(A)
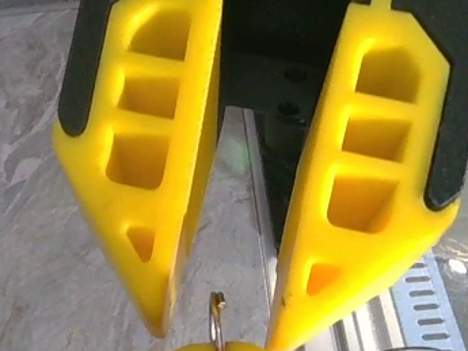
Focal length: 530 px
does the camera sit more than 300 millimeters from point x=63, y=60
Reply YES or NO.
YES
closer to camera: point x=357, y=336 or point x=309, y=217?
point x=309, y=217
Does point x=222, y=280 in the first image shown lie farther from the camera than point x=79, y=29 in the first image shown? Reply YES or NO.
YES
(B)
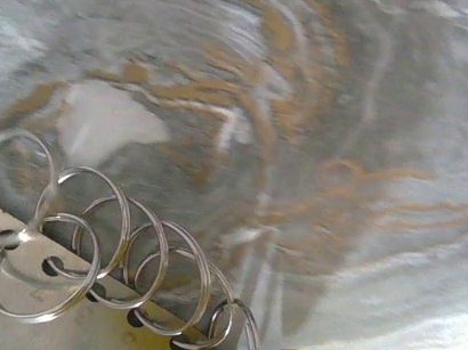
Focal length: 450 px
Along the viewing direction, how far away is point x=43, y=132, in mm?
93
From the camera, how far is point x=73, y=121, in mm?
94
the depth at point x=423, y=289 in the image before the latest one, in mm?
398
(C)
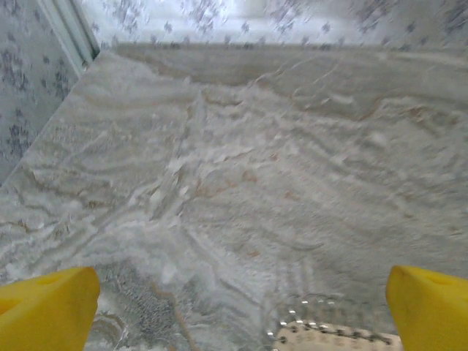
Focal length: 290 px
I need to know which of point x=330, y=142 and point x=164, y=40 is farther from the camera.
point x=164, y=40
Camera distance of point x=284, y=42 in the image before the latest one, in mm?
98
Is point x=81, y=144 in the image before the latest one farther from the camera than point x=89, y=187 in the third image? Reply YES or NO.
NO
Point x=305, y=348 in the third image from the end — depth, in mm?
374
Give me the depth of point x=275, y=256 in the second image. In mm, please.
96
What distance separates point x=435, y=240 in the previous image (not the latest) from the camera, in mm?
99
